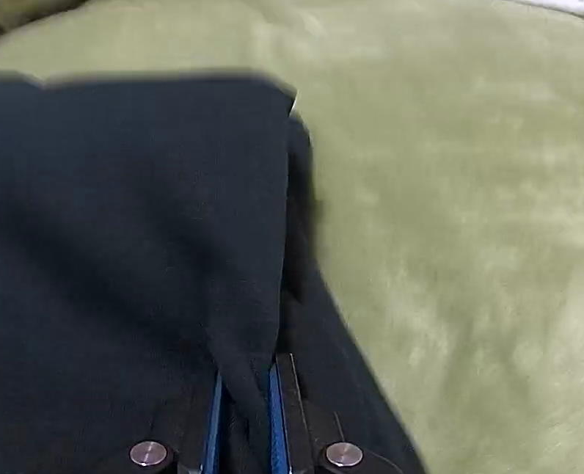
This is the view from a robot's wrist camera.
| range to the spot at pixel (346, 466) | 7.4 cm. |
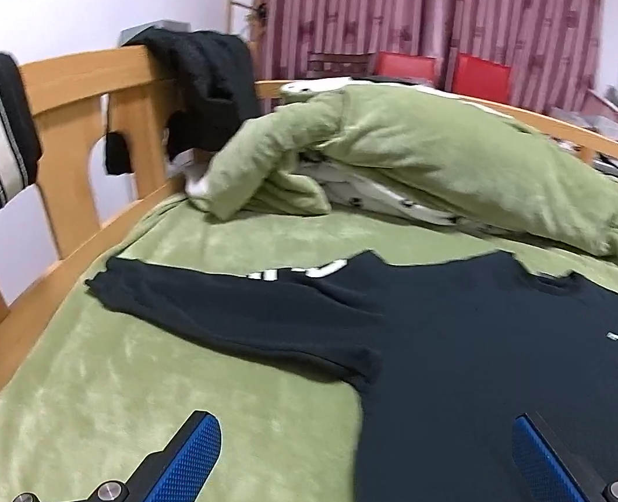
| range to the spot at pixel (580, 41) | 165.0 cm. |
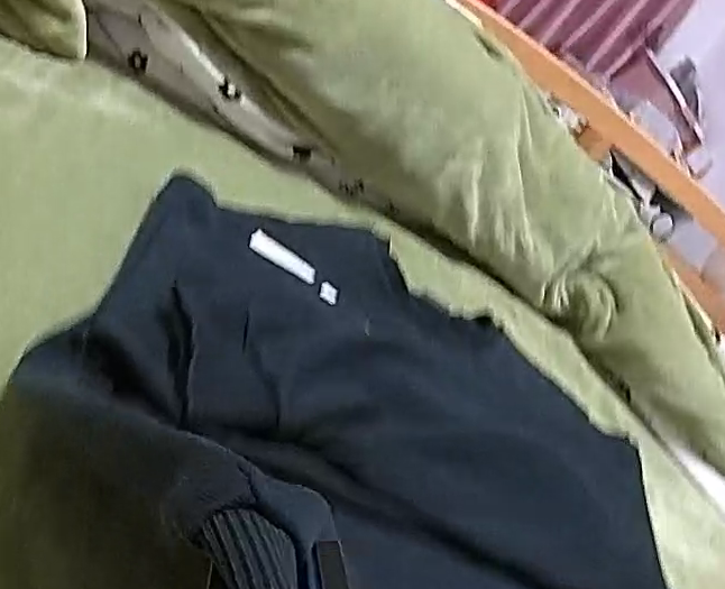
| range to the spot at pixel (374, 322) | 56.2 cm. |
